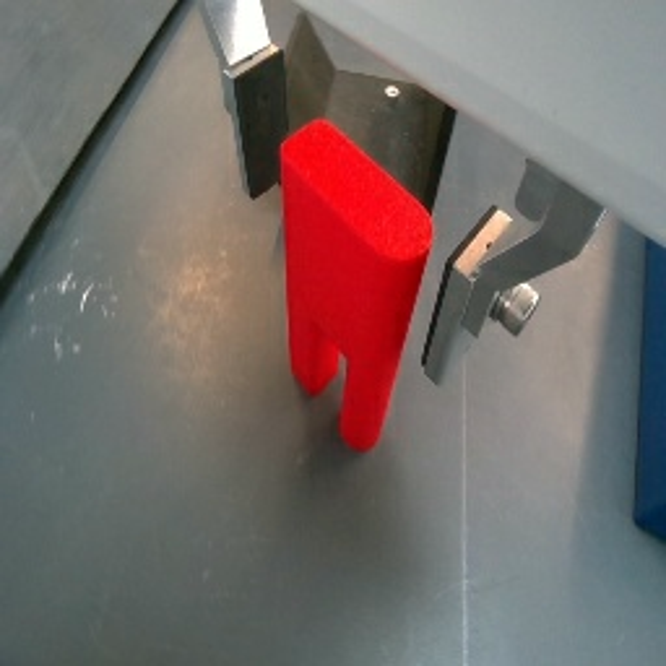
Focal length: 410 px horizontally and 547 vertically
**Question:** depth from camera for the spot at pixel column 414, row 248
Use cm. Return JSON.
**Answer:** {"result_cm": 11.1}

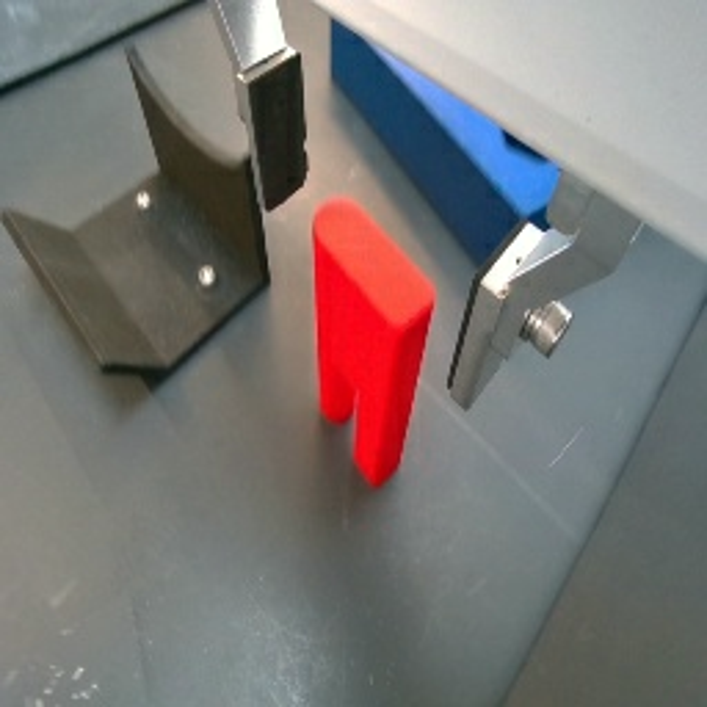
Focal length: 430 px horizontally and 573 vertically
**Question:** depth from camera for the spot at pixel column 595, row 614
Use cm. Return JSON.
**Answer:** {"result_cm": 17.8}

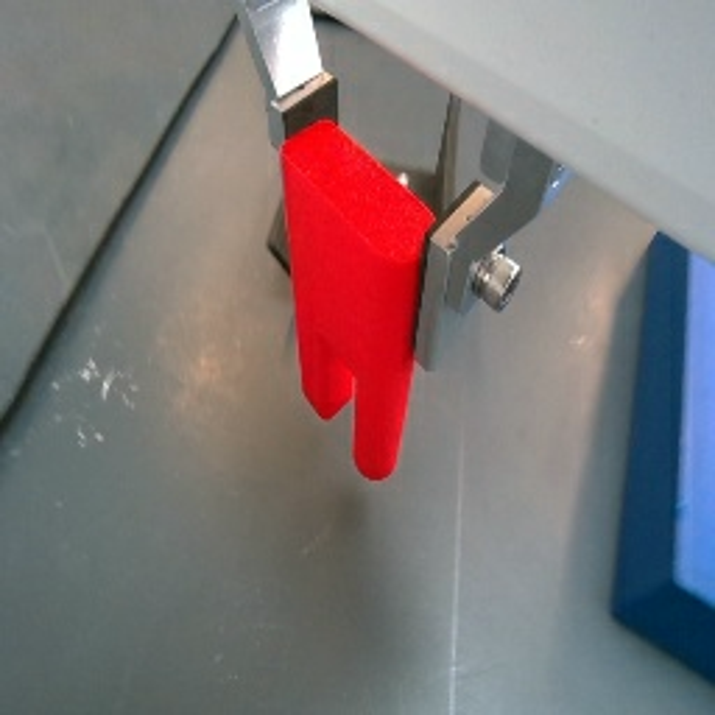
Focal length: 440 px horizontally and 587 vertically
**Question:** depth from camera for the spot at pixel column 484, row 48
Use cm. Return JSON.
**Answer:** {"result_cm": 7.2}

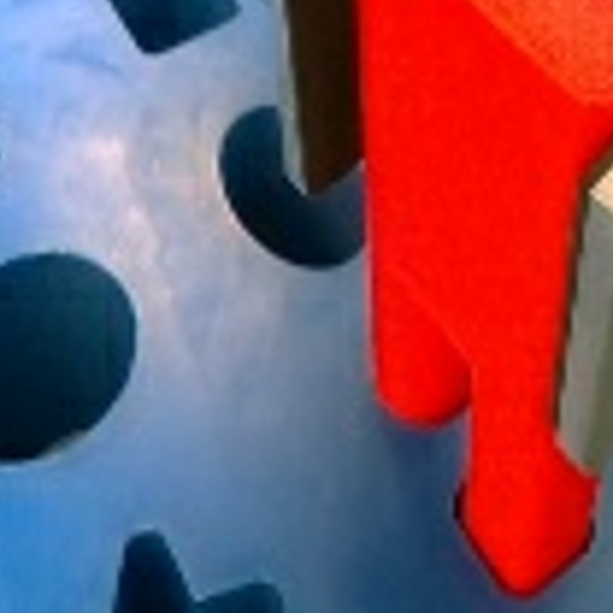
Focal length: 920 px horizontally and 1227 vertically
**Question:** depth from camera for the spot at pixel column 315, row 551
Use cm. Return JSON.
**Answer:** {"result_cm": 17.0}

